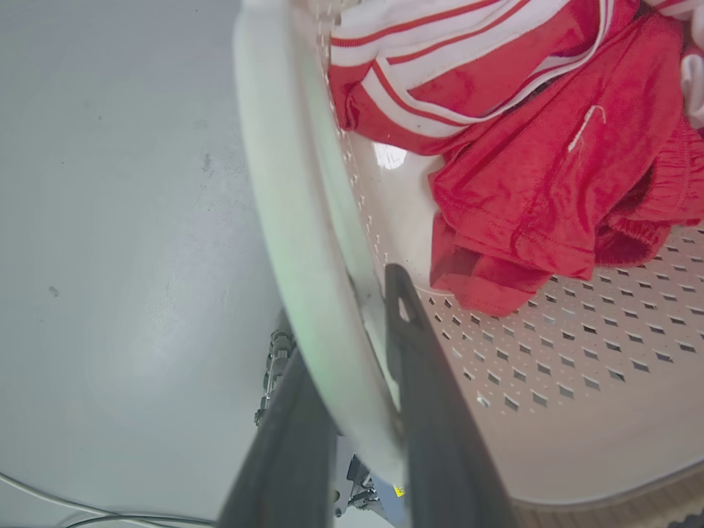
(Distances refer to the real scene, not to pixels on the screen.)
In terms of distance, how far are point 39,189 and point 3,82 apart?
0.390 ft

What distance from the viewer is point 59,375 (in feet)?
1.59

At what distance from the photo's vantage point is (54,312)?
1.557 ft

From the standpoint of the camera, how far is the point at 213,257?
43.1cm

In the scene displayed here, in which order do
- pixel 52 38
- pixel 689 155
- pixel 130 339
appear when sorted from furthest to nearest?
pixel 130 339 → pixel 52 38 → pixel 689 155

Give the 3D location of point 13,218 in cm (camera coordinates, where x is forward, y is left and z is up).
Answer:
(43.8, 40.3, 5.5)

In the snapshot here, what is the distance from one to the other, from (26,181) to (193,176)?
0.19 meters

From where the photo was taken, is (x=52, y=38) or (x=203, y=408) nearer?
(x=52, y=38)

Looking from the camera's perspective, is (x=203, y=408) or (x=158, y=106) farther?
(x=203, y=408)

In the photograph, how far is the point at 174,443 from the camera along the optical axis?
1.672 ft

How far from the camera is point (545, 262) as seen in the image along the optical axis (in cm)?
23.5

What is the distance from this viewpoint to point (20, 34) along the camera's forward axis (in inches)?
14.82

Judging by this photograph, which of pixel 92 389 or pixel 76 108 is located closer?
pixel 76 108

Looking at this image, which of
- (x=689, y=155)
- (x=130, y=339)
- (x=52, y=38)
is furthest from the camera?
(x=130, y=339)

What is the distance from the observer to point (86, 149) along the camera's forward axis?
0.42 m

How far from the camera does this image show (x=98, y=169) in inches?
16.92

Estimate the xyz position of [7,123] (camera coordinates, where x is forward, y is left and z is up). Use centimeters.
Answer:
(40.5, 38.5, 15.7)

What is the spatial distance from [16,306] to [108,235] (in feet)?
0.51

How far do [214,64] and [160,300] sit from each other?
0.29m

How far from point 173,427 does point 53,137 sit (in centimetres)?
38.8

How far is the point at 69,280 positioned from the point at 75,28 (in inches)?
11.49

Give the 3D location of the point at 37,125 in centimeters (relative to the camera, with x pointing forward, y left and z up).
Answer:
(40.9, 35.4, 15.6)

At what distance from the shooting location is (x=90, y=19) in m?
0.38
